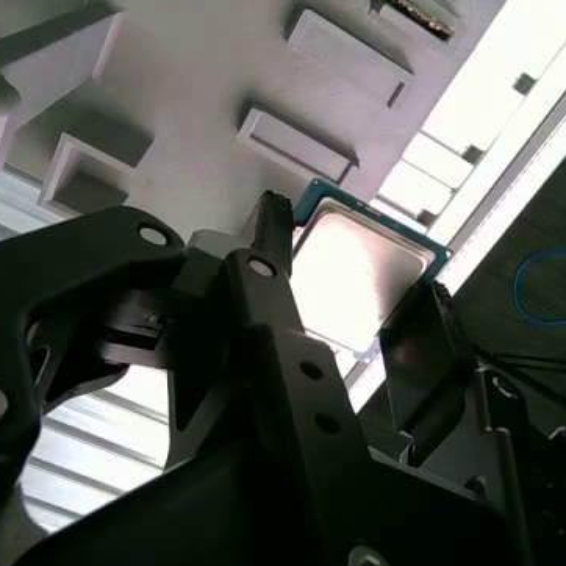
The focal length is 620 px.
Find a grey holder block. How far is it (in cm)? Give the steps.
Position in the image: (316, 38)
Edges: (296, 25), (402, 90)
Apparent size = √((402 − 296)² + (90 − 25)²) = 124 px
Real size ≈ 5.5 cm
Depth = focal length × real size / apparent size = 620 × 5.5 / 124 = 27.5 cm
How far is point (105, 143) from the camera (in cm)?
27.4
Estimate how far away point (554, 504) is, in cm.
8.8
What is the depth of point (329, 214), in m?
0.136
